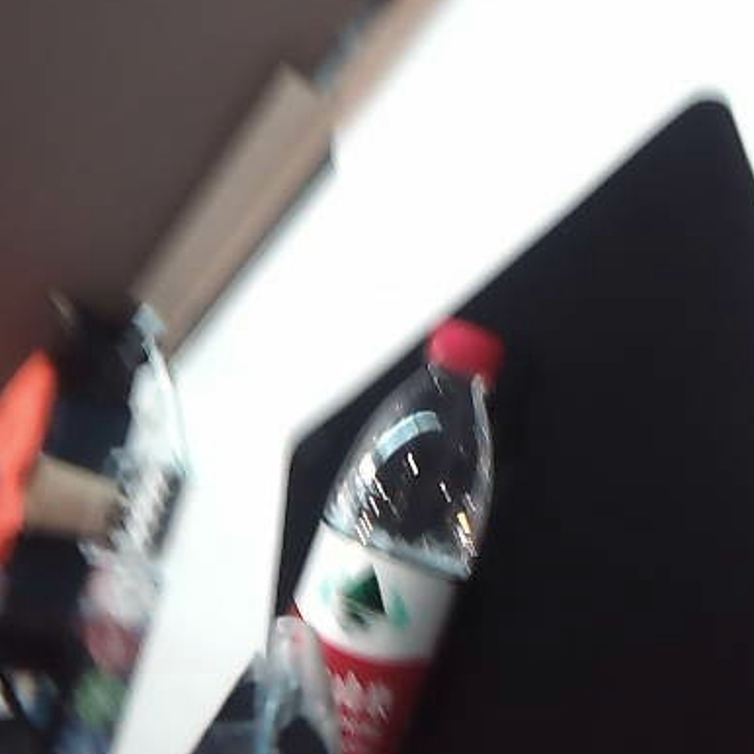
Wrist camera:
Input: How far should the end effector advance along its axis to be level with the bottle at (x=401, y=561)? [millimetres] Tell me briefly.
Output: 193 mm in the pointing direction.
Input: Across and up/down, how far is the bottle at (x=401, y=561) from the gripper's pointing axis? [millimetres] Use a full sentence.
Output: It's 24 mm to the right and 176 mm down in the gripper's frame.
